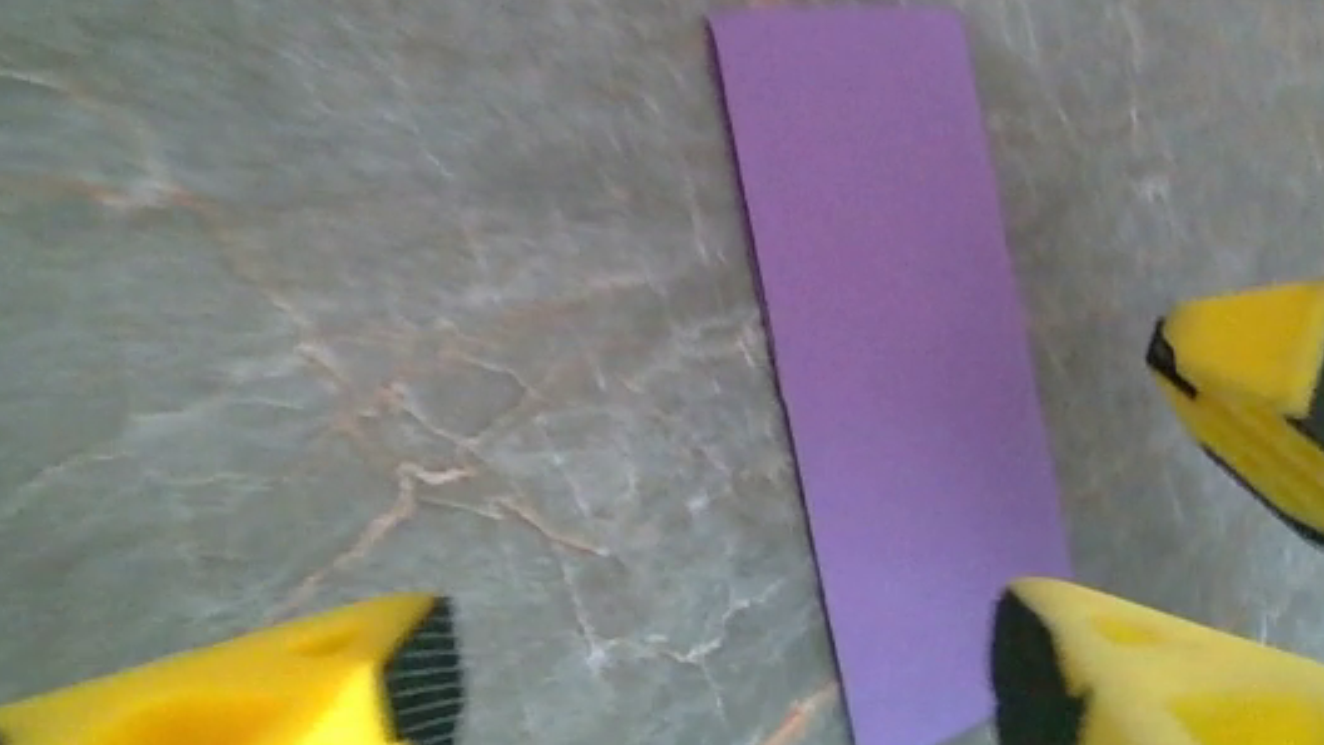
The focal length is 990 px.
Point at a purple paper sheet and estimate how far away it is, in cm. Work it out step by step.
Position in the image: (851, 101)
Edges: (830, 8), (978, 720)
Apparent size = √((978 − 830)² + (720 − 8)²) = 727 px
Actual size ≈ 20.0 cm
Distance = focal length × actual size / apparent size = 990 × 20.0 / 727 = 27.2 cm
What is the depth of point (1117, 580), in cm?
32.1
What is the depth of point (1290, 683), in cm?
6.9
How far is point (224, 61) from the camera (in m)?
0.172
